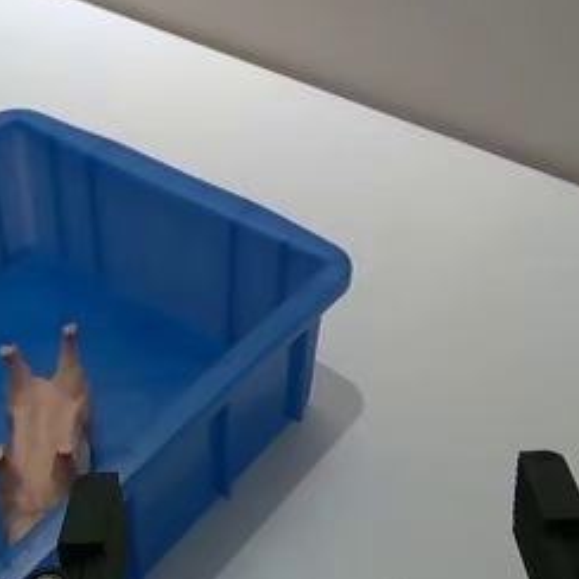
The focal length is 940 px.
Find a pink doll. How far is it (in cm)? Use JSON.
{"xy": [39, 435], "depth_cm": 31.6}
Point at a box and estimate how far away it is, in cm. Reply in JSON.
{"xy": [172, 181], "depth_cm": 37.3}
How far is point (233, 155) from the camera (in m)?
0.529
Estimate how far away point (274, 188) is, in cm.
50.8
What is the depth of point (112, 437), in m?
0.359
